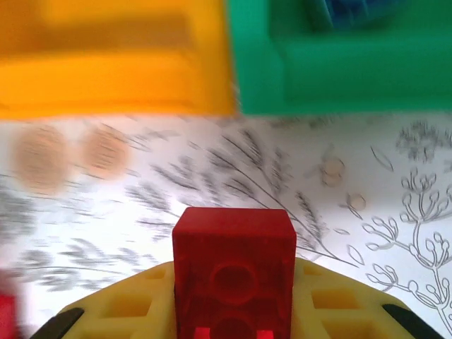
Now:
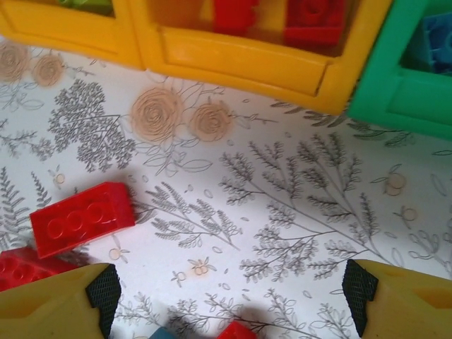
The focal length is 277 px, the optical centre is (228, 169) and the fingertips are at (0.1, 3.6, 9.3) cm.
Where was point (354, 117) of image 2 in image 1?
[251, 112]
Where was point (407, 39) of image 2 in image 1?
[263, 3]
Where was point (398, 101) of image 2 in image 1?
[295, 78]
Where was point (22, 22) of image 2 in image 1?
out of view
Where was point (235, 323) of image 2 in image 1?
out of view
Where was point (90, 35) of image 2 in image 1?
out of view
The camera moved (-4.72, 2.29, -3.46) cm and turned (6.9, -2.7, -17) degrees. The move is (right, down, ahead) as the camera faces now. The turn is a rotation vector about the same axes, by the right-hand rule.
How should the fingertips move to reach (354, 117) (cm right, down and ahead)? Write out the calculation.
In image 1: (251, 112)
Lens distortion: small
Corrected for the turn = (251, 112) rotated by (-6.9, 2.7, 17) degrees = (274, 156)
Parallax in x = 274 − 354 = -80 px
Pixels from centre = 274 − 228 = 46 px
Depth = (focal length × move right − pixels from centre × move ahead) ÷ parallax = (277 × (-4.72) − 46 × (-3.46)) ÷ (-80) = (-1307.44 − (-159.16)) ÷ (-80) = -1148.28 ÷ (-80) = 14.4 cm
Right of the camera = (x − centre x) × depth ÷ focal length = (354 − 228) × 14.4 ÷ 277 = 6.6 cm
Down from the camera = (y − centre y) × depth ÷ focal length = (117 − 169) × 14.4 ÷ 277 = -2.7 cm
Offset = (right, down, depth) − fingertips = (6.6, -2.7, 14.4) − (0.1, 3.6, 9.3) = (6.5, -6.3, 5.1) cm
Between the fingers? no
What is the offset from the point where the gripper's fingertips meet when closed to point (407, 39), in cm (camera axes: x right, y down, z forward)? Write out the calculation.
In image 1: (263, 3)
Lens distortion: small
Corrected for the turn = (263, 3) rotated by (-6.9, 2.7, 17) degrees = (314, 62)
Parallax in x = 314 − 407 = -93 px
Pixels from centre = 314 − 228 = 86 px
Depth = (focal length × move right − pixels from centre × move ahead) ÷ parallax = (277 × (-4.72) − 86 × (-3.46)) ÷ (-93) = (-1307.44 − (-297.56)) ÷ (-93) = -1009.88 ÷ (-93) = 10.9 cm
Right of the camera ≈ 7.2 cm
Down from the camera ≈ -5.2 cm
Offset = (right, down, depth) − fingertips = (7.2, -5.2, 10.9) − (0.1, 3.6, 9.3) = (7.1, -8.8, 1.6) cm
Between the fingers? no
